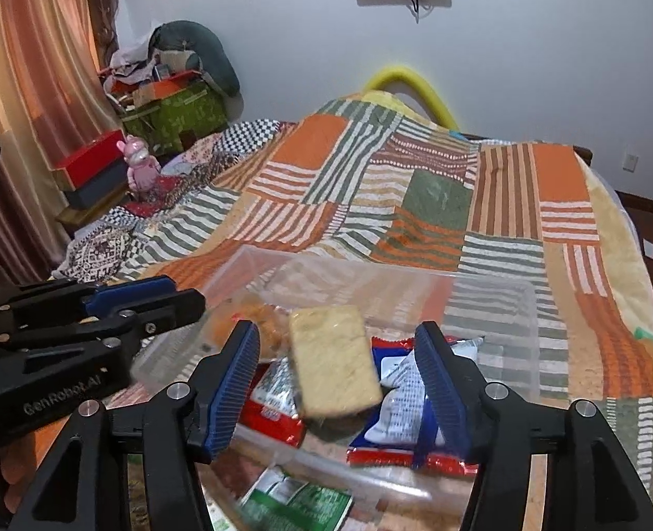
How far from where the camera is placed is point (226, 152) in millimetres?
996

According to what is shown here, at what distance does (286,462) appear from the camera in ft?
0.622

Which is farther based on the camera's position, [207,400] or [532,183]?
[532,183]

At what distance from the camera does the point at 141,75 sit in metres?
1.283

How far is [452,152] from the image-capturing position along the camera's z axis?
60.9cm

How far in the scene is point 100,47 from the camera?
126.1 cm

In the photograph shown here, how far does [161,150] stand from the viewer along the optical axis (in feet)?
4.601

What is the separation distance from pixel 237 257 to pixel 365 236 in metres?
0.206

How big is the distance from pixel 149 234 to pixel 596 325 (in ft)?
2.704

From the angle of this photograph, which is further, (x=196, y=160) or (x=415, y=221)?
(x=196, y=160)

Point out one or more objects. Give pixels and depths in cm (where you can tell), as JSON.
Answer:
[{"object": "cracker pack", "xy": [334, 358], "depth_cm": 20.6}, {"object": "bedspread", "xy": [449, 196], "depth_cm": 49.1}, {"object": "bin", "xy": [395, 280], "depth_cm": 24.6}, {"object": "packet", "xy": [406, 394], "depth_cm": 18.1}, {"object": "curtain", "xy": [16, 60]}]

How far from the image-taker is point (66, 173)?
2.484 ft

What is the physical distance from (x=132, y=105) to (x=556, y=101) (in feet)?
6.835

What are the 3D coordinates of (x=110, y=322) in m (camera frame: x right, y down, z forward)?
(-0.090, 0.025, 0.111)

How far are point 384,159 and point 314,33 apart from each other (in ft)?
3.696

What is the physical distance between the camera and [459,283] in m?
0.223

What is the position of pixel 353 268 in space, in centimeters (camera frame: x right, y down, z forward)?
(2.1, 0.2, 25.4)

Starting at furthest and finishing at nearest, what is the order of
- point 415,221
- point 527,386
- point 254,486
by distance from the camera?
1. point 415,221
2. point 254,486
3. point 527,386
